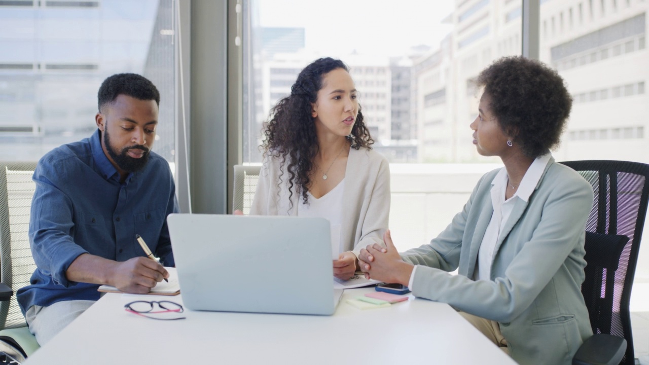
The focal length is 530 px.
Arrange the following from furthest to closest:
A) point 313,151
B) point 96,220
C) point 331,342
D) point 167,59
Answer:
point 167,59 > point 313,151 > point 96,220 > point 331,342

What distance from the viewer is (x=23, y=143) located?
2650mm

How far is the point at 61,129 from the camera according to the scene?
270 centimetres

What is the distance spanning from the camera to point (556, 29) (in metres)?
2.91

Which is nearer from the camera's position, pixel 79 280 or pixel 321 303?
pixel 321 303

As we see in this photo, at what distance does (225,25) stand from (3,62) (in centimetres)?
111

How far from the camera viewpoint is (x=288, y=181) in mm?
2242

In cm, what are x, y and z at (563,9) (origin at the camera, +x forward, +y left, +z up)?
(289, -130, 94)

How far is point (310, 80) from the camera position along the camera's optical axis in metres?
2.36

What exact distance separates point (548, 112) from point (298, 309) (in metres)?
0.99

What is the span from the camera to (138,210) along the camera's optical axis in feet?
6.62

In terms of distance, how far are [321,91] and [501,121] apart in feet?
2.90

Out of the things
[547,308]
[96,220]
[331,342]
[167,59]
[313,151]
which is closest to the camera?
[331,342]

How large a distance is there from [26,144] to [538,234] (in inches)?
95.3

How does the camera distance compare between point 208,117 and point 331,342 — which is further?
point 208,117

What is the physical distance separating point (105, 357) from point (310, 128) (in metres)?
1.54

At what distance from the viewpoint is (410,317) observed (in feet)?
4.03

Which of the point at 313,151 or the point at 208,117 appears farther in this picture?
the point at 208,117

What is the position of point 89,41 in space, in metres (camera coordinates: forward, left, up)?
(2.73, 1.21, 0.72)

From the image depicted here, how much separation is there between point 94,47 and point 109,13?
0.64 ft

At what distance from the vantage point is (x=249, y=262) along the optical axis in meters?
1.18

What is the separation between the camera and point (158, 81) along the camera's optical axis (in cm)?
281

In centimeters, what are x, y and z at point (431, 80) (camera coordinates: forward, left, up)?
(297, -60, 57)
